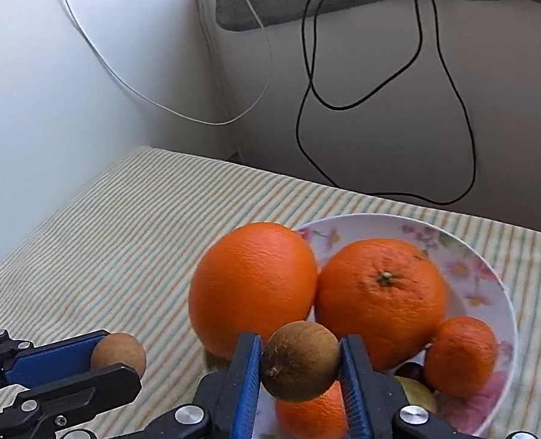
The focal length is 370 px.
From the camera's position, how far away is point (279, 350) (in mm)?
108

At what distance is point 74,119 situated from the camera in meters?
0.44

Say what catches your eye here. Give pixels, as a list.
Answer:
- white cable (113,73)

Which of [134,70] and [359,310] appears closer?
[359,310]

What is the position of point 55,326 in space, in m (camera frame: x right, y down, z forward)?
(-0.194, 0.090, 0.283)

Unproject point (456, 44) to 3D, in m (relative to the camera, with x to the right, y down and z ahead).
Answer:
(0.208, -0.207, 0.356)

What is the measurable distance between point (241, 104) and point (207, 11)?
17.5 centimetres

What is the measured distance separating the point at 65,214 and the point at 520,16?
578mm

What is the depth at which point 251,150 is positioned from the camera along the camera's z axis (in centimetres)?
67.4

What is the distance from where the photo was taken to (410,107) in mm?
445

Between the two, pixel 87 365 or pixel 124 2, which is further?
pixel 124 2

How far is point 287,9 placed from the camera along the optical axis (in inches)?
17.79

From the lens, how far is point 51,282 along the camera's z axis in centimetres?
32.9

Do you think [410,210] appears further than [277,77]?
No

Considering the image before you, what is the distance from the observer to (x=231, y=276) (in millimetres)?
171

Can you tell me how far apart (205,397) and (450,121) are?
1.476ft

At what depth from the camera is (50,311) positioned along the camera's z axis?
29.8 cm

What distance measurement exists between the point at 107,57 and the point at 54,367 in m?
0.44
